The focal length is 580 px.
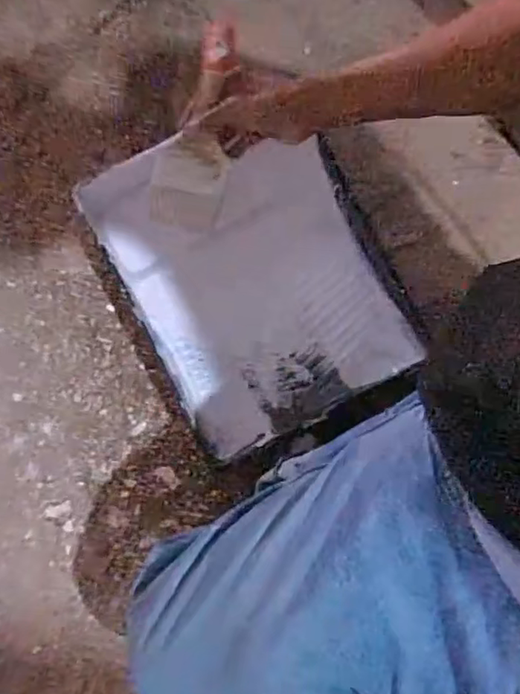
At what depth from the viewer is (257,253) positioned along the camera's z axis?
0.68 m

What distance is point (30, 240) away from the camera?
2.359ft

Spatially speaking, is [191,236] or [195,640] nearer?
[195,640]

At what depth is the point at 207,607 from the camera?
43.6 cm

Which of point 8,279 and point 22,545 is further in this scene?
point 8,279

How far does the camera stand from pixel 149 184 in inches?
25.79

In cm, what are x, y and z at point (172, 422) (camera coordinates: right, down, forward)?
(-9.9, 8.6, 65.6)

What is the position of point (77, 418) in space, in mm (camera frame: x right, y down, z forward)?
(-212, 83, 669)

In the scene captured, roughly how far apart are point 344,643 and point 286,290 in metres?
0.39

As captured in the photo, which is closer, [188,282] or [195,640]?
[195,640]

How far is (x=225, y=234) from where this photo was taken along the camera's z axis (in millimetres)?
673

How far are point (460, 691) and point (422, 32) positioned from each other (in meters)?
0.70

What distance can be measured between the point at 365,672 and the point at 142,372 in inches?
16.03

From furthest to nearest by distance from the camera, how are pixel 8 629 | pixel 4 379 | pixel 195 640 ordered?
pixel 4 379
pixel 8 629
pixel 195 640

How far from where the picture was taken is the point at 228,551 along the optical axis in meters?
0.45

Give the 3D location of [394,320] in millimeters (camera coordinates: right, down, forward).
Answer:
(154, -30, 663)

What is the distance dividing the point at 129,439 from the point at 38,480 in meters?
0.11

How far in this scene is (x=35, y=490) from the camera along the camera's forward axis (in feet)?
2.10

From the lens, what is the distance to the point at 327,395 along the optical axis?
652mm

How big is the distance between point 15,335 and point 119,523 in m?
0.26

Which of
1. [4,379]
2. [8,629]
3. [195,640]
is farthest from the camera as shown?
[4,379]

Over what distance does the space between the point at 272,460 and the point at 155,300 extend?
0.746 ft

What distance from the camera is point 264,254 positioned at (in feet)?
2.22
